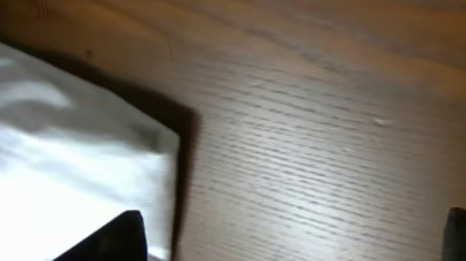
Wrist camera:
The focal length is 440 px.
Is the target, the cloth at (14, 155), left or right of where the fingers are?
left
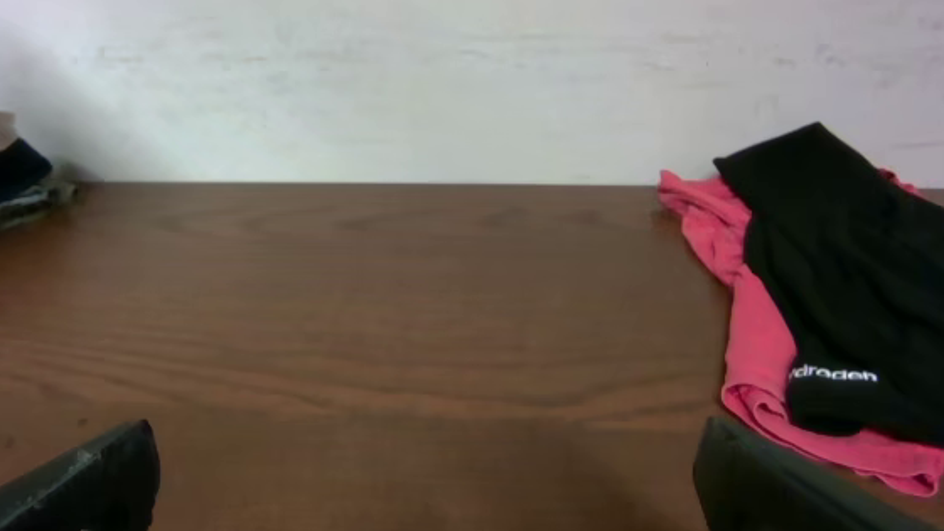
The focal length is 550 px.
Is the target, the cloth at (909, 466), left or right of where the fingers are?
right
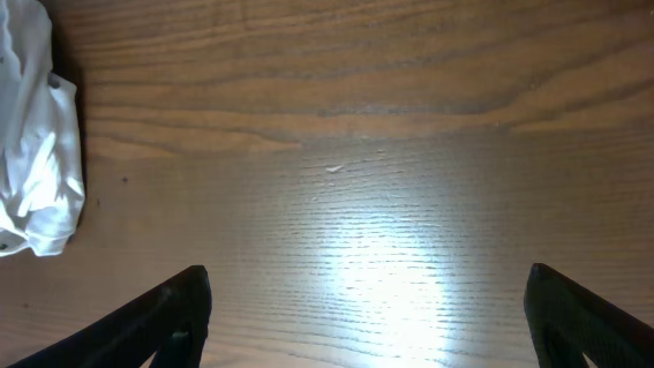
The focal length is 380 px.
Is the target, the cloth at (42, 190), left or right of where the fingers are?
left
